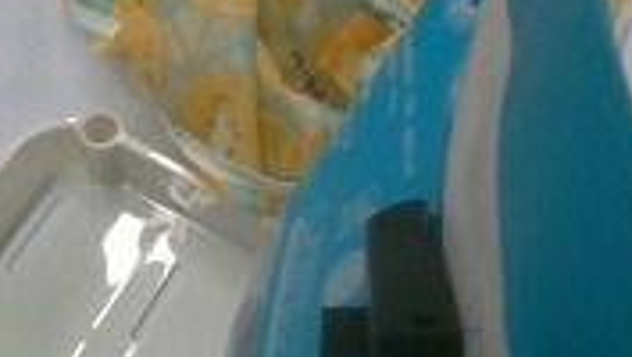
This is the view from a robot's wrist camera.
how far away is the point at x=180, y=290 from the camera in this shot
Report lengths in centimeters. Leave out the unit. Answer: 31.6
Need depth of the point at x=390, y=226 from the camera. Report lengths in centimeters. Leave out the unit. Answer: 11.1
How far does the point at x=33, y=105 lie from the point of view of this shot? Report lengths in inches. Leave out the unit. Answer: 13.2
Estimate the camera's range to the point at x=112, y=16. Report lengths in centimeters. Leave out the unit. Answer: 33.5
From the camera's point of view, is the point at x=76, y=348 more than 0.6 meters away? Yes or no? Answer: no
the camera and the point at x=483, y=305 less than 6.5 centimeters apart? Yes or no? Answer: no
